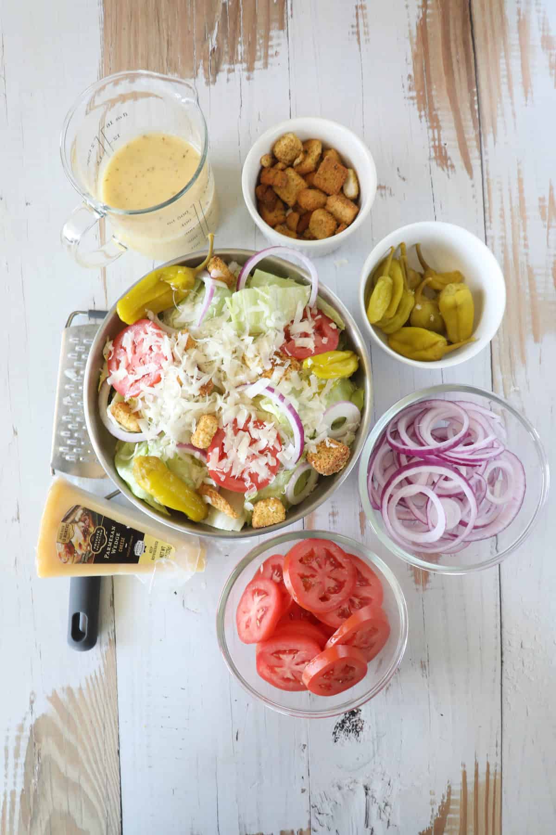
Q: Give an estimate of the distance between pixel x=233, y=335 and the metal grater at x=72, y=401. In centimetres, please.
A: 18.2
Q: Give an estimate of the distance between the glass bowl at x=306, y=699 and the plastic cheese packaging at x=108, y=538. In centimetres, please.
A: 22.2
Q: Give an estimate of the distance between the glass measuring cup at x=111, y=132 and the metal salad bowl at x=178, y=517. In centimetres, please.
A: 33.8
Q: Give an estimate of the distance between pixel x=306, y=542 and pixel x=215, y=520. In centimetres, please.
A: 8.2
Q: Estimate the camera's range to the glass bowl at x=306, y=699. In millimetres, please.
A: 727
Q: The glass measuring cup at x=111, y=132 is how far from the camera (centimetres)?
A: 72.3
